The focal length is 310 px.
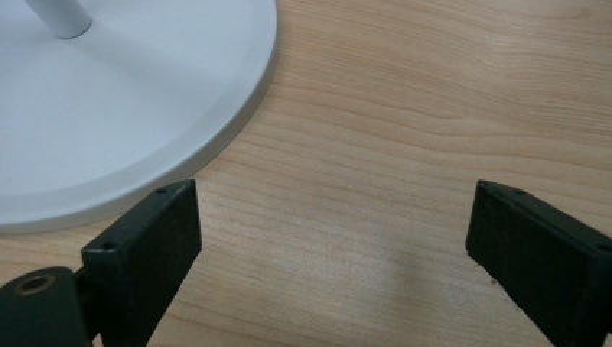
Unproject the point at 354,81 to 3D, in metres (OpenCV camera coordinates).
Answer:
(0.024, -0.044, 0.153)

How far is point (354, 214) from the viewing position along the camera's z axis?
0.123m

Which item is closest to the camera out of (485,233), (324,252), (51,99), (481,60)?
(485,233)

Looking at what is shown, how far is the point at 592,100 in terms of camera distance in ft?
0.485

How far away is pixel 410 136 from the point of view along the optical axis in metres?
0.139

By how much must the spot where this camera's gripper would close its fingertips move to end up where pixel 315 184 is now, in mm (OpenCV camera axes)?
(-5, -2, 17)

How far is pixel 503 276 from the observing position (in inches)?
3.00

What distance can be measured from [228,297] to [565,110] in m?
0.169

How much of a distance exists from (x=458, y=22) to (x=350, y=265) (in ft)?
0.479

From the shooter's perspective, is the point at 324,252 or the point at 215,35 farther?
the point at 215,35

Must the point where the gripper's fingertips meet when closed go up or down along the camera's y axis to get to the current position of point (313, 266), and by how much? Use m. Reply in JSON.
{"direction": "down", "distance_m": 0.028}

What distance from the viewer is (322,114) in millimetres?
144

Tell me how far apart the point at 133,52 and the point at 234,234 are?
0.104 m

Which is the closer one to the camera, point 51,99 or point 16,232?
point 16,232

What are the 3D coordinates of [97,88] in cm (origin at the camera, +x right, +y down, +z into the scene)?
(-9.4, -3.8, 14.1)

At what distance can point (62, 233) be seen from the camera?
120 millimetres

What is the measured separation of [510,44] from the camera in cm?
16.4

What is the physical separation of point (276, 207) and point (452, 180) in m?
0.073

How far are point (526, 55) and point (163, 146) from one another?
0.596 feet

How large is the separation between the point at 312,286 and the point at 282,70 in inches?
4.04

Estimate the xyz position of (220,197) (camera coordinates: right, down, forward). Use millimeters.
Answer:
(-34, 10, 126)

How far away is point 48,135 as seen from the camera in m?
0.131

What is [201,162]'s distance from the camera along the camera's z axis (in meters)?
0.130

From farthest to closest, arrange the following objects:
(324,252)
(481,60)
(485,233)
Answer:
(481,60) → (324,252) → (485,233)

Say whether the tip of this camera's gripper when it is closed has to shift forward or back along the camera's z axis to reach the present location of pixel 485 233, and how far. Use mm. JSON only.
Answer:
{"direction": "back", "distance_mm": 31}

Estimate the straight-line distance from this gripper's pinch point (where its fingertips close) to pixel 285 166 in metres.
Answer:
0.028

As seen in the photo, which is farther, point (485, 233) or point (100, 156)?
point (100, 156)
